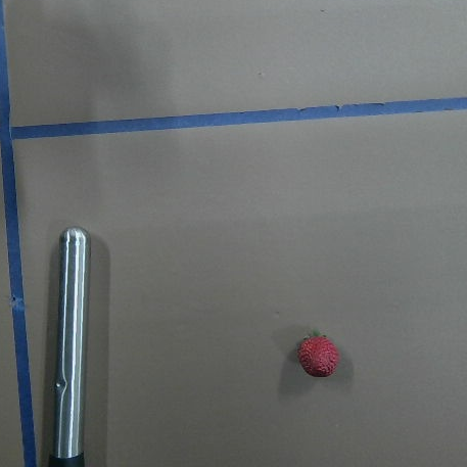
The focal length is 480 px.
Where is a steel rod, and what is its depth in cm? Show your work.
Pixel: (71, 344)
Opposite edges: (57, 347), (85, 347)
Size in pixels = 85 - 57 = 28 px
Real size ≈ 2.1 cm
Depth = focal length × real size / size in pixels = 480 × 2.1 / 28 = 36.0 cm
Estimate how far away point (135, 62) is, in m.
0.376
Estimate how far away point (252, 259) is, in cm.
37.9
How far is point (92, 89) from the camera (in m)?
0.376
